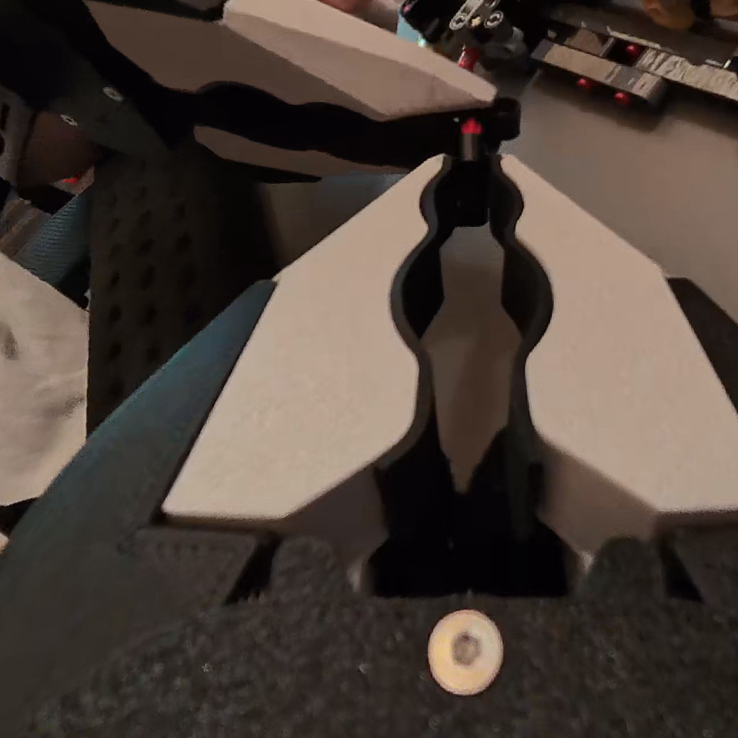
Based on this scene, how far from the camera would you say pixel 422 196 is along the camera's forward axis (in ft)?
0.365

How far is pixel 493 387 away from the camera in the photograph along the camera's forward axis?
179mm

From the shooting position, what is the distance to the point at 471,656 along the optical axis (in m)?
0.059

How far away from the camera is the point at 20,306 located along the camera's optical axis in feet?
1.116

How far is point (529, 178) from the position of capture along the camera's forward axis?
0.365 ft

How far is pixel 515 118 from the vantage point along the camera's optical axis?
133mm

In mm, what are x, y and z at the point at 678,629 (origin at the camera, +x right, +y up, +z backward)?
(26, -21, -53)

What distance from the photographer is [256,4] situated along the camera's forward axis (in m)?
0.132

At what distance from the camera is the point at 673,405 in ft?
0.238

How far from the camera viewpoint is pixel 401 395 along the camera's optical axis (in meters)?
0.080
